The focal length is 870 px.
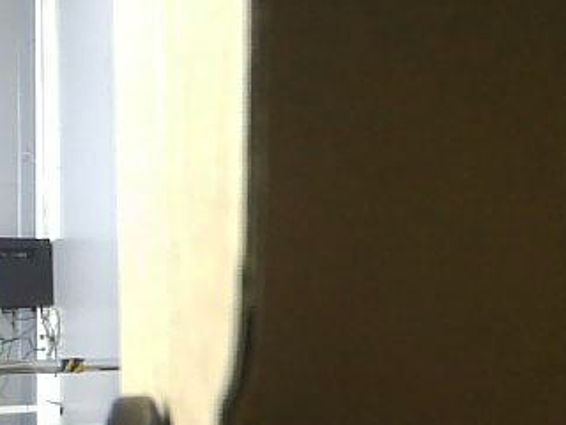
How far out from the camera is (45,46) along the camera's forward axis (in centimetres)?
384.3

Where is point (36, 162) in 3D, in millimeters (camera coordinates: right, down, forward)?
(-1094, -227, 3800)

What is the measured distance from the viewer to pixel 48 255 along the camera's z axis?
360.2cm

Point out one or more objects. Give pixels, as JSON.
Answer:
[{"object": "box", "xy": [499, 209]}]

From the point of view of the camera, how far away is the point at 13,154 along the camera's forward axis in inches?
147.61

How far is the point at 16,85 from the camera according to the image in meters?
3.78

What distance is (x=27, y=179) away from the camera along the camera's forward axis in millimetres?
3766

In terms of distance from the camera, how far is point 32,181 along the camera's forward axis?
3.77 metres

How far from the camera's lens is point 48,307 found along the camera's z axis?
11.776 ft

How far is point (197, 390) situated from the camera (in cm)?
9.7
